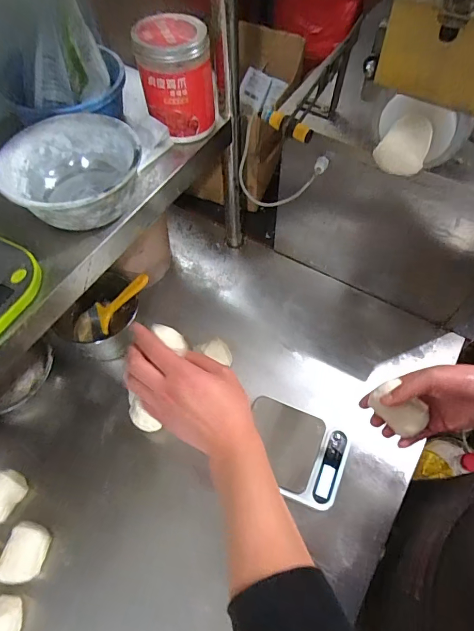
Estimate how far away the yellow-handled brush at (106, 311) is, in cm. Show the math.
Edge pixels: (74, 336), (148, 283)
Physical size across the view: about 16.3 cm
Apparent size = sqrt((148 - 74)^2 + (336 - 283)^2) = 91 px
Focal length: about 390 px
Depth = focal length * physical size / apparent size = 390 * 16.3 / 91 = 69.9 cm
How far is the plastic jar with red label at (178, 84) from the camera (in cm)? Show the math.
Edge pixels: (165, 13), (187, 140)
Physical size across the view: about 17.3 cm
Apparent size = sqrt((187 - 165)^2 + (140 - 13)^2) = 129 px
Depth = focal length * physical size / apparent size = 390 * 17.3 / 129 = 52.3 cm
